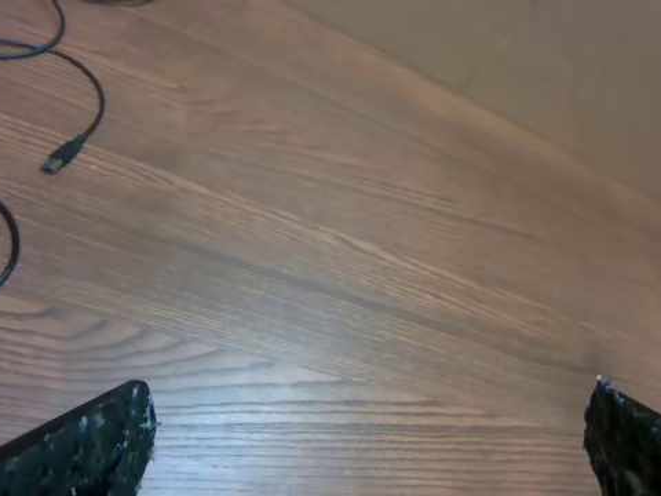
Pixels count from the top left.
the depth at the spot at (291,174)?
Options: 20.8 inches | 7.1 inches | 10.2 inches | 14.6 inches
20.8 inches

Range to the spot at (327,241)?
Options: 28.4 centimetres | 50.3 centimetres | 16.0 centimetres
50.3 centimetres

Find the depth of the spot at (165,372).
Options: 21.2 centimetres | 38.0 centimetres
38.0 centimetres

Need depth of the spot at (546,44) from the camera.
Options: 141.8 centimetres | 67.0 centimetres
67.0 centimetres

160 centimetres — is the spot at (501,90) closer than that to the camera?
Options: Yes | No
Yes

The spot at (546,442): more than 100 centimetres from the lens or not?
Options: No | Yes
No

